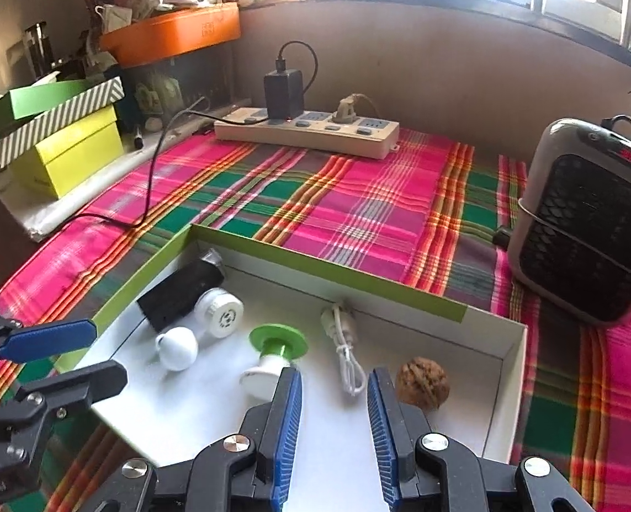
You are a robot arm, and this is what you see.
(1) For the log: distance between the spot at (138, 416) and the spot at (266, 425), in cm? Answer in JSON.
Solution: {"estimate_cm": 13.6}
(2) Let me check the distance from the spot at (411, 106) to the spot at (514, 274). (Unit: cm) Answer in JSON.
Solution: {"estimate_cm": 36.1}
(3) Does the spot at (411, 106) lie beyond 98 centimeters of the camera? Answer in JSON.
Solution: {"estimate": false}
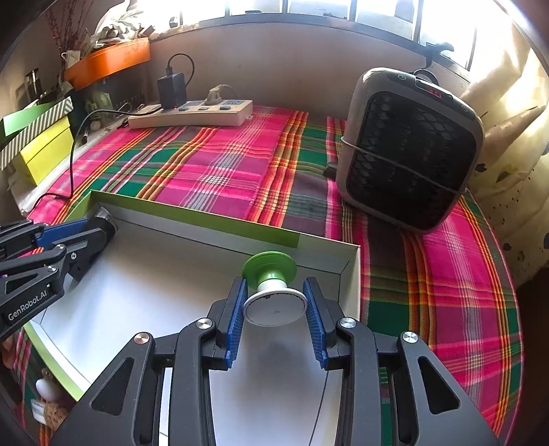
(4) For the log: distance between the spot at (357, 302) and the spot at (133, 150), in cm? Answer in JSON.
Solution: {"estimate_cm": 35.2}
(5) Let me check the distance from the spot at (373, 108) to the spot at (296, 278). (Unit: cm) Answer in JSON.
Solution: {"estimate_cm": 13.4}
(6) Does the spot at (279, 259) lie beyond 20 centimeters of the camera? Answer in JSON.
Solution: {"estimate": false}
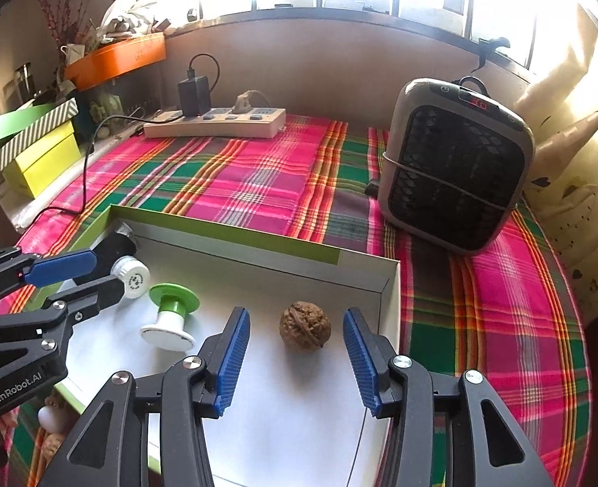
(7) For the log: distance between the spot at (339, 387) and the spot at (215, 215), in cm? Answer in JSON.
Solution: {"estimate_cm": 17.4}
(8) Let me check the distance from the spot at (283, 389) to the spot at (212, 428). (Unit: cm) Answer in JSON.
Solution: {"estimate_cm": 4.7}
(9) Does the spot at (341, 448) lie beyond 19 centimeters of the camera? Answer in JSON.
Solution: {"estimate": false}
